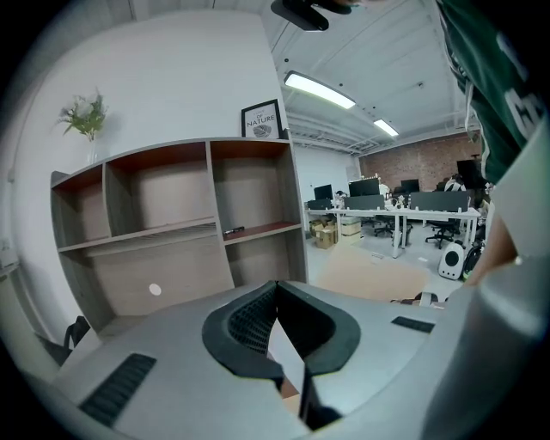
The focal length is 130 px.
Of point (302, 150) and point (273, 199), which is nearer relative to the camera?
point (273, 199)

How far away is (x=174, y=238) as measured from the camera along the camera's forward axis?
366 mm

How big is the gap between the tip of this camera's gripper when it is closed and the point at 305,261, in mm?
369

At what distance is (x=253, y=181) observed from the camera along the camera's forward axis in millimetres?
476

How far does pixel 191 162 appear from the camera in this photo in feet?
1.25

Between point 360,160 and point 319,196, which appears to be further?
point 360,160

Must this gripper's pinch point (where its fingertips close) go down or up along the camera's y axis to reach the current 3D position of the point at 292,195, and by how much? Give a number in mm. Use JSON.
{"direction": "up", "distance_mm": 130}

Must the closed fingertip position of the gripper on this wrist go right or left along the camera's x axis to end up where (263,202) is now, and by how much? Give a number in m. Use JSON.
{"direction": "left", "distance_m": 0.057}

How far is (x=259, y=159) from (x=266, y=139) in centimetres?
13.0

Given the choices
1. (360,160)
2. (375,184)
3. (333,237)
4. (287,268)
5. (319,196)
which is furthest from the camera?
(360,160)

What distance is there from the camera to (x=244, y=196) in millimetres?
466

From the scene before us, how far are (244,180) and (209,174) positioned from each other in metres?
0.17

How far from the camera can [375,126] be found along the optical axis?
2.55 meters

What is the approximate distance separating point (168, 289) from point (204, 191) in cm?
38.8

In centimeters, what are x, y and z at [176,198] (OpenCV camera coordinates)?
(-33.3, -6.3, 37.2)

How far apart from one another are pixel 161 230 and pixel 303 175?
3919 mm

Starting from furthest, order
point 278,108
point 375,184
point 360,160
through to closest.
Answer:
point 360,160, point 375,184, point 278,108

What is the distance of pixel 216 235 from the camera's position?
42.6 cm

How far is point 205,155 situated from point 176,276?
431 millimetres

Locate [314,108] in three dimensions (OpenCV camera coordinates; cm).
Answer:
(78.4, -225.8, 216.5)

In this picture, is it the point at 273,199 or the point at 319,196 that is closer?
the point at 273,199

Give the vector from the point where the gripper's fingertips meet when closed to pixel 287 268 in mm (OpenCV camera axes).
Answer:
(43, 174, 446)

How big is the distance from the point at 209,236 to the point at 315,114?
3.27 meters

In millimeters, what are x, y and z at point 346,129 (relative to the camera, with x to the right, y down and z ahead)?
(1928, -2420, 2892)

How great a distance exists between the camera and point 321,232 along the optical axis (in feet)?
9.06

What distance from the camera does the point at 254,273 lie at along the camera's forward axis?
1.629ft

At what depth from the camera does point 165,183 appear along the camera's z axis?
1.157 feet
